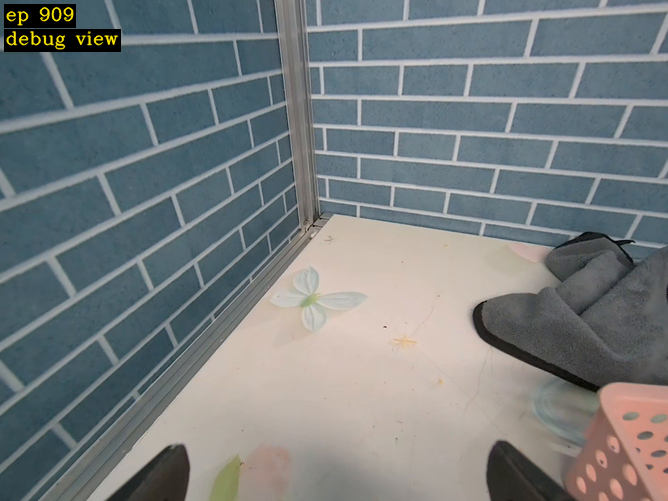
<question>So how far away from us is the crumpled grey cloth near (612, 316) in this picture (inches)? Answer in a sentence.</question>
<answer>From the viewpoint of this photo, the crumpled grey cloth near (612, 316) is 11.8 inches away.</answer>
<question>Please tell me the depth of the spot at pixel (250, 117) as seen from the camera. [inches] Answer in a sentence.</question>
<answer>Along the camera's viewing axis, the spot at pixel (250, 117) is 17.5 inches out.</answer>
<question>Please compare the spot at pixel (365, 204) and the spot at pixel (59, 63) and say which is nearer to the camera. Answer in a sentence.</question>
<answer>Checking the spot at pixel (365, 204) against the spot at pixel (59, 63), the one with less depth is the spot at pixel (59, 63).</answer>
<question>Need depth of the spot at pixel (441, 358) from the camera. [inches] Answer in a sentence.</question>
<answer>The spot at pixel (441, 358) is at a depth of 11.8 inches.</answer>
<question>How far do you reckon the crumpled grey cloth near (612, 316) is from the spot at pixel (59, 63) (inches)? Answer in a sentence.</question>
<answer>The direct distance between the crumpled grey cloth near (612, 316) and the spot at pixel (59, 63) works out to 20.3 inches.</answer>
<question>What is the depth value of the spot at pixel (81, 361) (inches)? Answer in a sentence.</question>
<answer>Along the camera's viewing axis, the spot at pixel (81, 361) is 11.0 inches out.</answer>
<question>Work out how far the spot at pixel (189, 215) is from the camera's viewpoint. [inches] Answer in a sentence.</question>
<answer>The estimated depth of the spot at pixel (189, 215) from the camera is 14.8 inches.</answer>
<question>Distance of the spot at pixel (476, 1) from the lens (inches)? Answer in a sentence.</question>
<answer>Seen from the camera, the spot at pixel (476, 1) lies at a depth of 15.4 inches.</answer>
